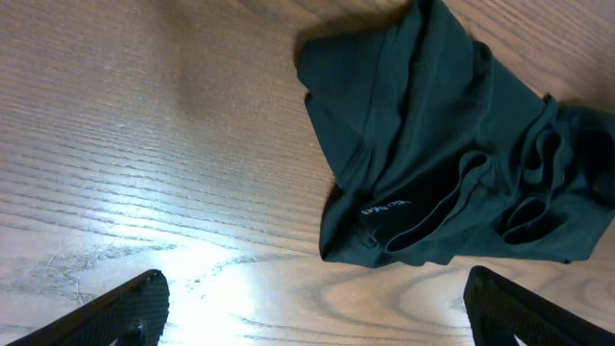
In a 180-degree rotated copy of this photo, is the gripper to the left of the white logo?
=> No.
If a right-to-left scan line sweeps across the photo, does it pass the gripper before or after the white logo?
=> After.
